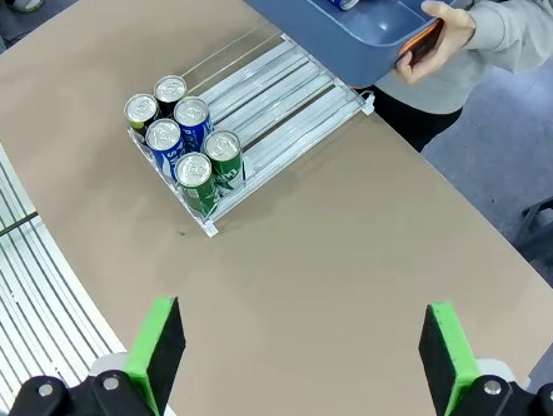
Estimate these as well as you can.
- Tell me if the spot at x=114, y=308 is nearer to the camera than 130cm.
- Yes.
- Tell me if the spot at x=18, y=23 is nearer to the camera than 410cm.
- Yes.
- Tell me if the spot at x=205, y=229 is nearer to the camera than 200cm.
- Yes.
- Tell me if the spot at x=398, y=320 is nearer to the camera than 40cm.
- No.
